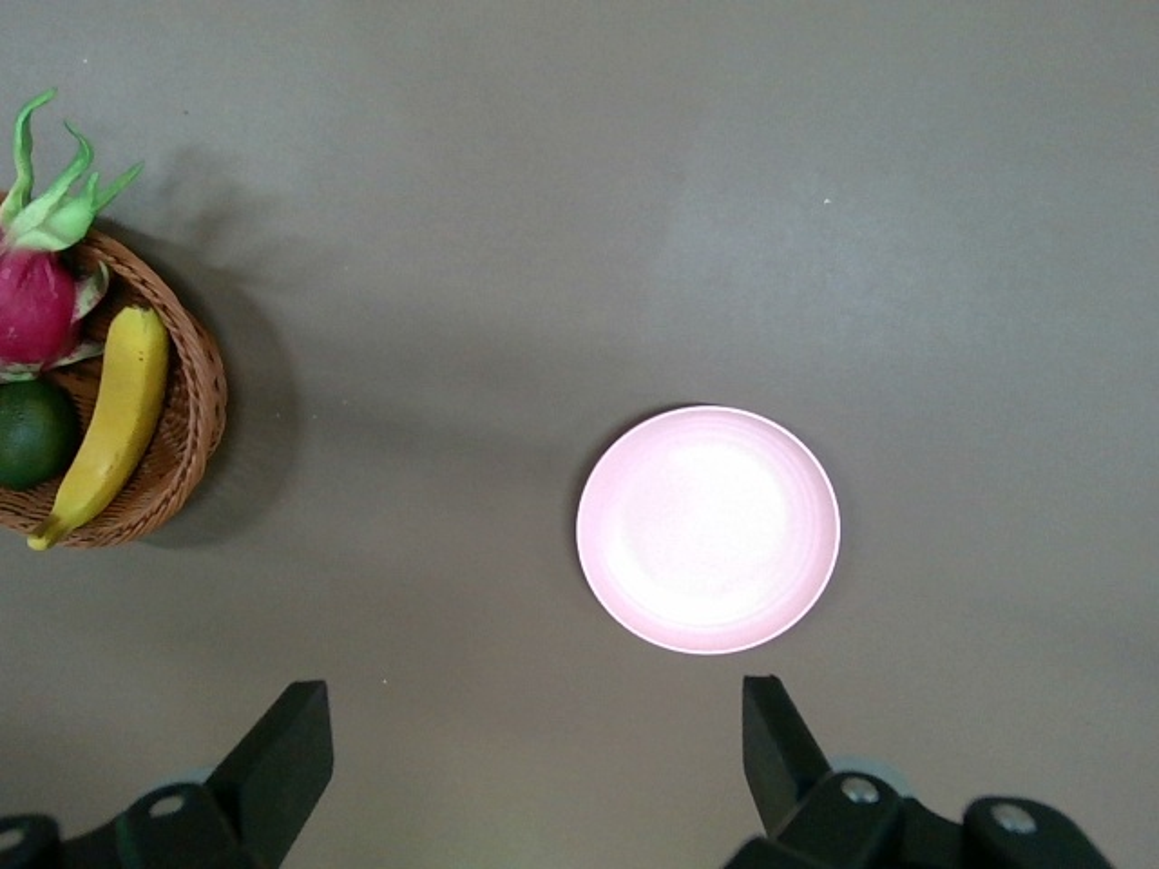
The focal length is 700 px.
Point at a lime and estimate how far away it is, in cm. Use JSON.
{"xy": [38, 415], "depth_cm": 52.4}
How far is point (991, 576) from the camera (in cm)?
53.7
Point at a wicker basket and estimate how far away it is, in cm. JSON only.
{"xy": [138, 506], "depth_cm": 54.1}
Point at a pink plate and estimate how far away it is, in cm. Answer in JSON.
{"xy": [710, 520], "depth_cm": 54.3}
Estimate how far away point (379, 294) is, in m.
0.542
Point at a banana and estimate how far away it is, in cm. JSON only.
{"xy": [131, 393], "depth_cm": 51.2}
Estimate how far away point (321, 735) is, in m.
0.146
